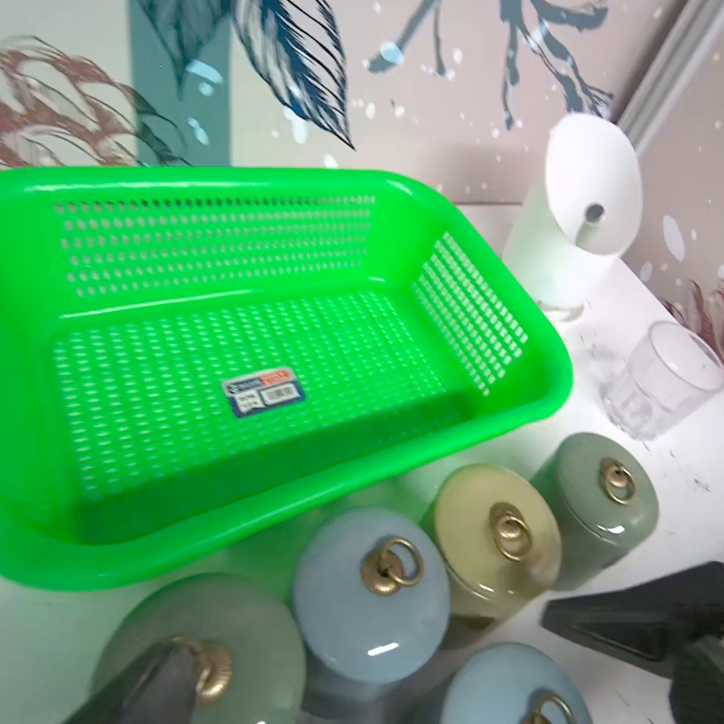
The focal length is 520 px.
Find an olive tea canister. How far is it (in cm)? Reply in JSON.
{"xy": [215, 612], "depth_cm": 21.8}
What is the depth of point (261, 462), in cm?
36.4
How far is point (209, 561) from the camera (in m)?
0.316
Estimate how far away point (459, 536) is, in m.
0.286
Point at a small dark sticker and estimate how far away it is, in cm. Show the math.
Pixel: (256, 392)
Edge pixels: (228, 400), (298, 381)
Span in the image = √((298 - 228)² + (400 - 381)²) = 73 px
Actual span ≈ 5.3 cm
Distance from the camera = focal length × actual span / span in the image = 520 × 5.3 / 73 = 37.8 cm
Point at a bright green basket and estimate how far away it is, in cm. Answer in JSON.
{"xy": [117, 289], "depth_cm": 39.2}
